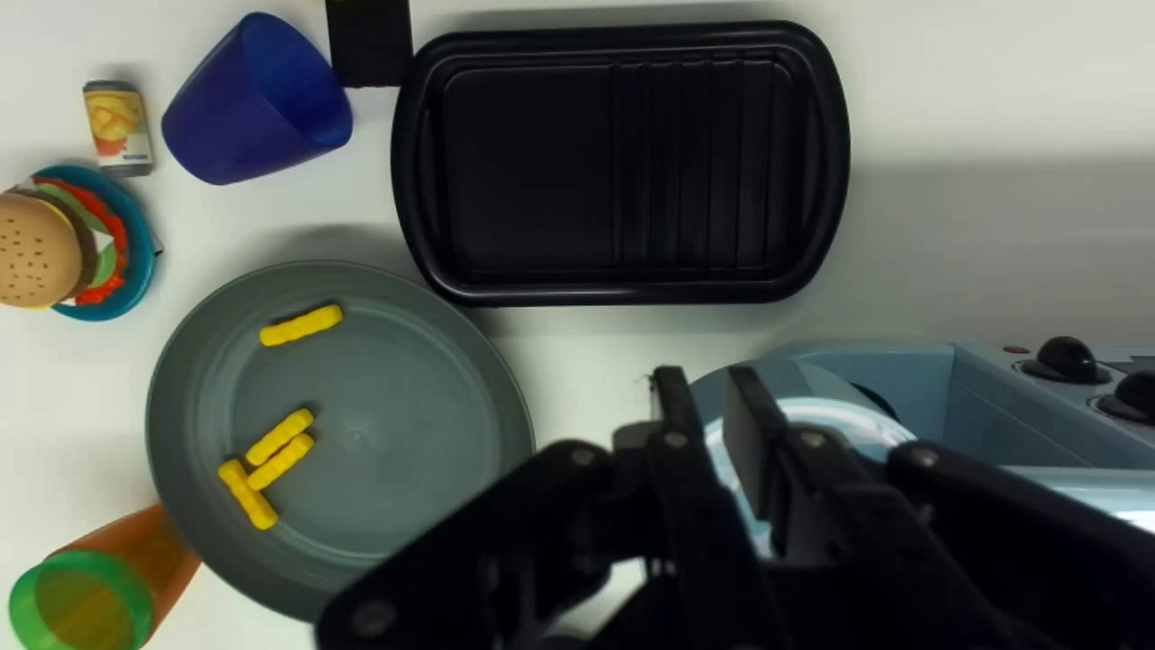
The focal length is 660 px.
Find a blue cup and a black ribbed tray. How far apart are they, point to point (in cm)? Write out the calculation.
Blue cup: pixel (243, 109), depth: about 33.8 cm
Black ribbed tray: pixel (531, 162), depth: about 39.3 cm
Gap in the image plane: about 14.4 cm
Depth gap = 39.3 - 33.8 = 5.5 cm
Distance = sqrt(gap in the image plane^2 + depth gap^2) = sqrt(14.4^2 + 5.5^2) = 15.4 cm
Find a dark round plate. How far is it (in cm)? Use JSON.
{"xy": [423, 406], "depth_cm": 44.5}
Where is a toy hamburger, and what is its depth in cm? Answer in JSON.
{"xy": [50, 249], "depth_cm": 37.3}
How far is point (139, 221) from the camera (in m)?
0.41
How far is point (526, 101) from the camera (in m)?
0.38
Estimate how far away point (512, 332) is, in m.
0.43
